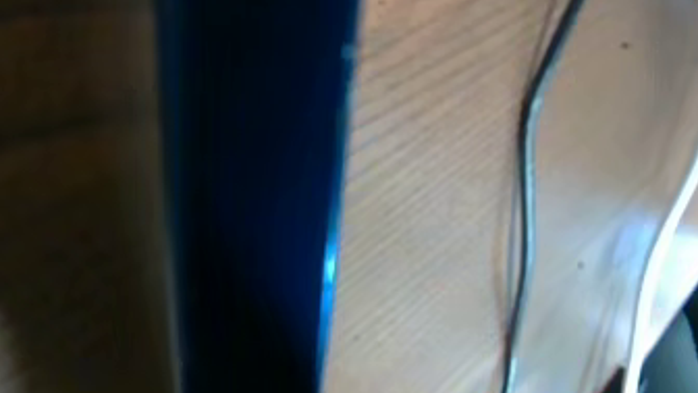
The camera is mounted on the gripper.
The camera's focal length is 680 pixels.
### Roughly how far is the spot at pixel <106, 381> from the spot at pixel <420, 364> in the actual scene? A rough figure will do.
about 14 cm

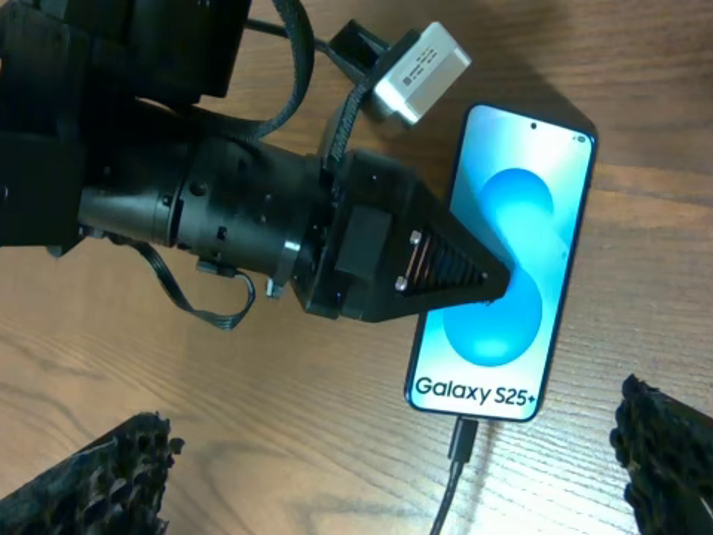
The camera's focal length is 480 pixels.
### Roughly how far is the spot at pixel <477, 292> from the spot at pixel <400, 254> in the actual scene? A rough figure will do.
about 5 cm

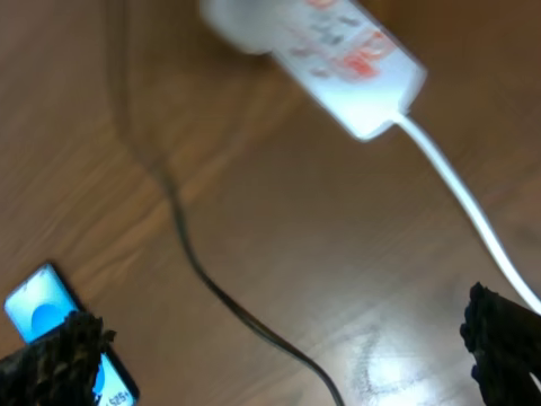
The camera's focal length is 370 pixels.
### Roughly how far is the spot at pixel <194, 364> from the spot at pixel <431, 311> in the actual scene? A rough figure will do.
about 21 cm

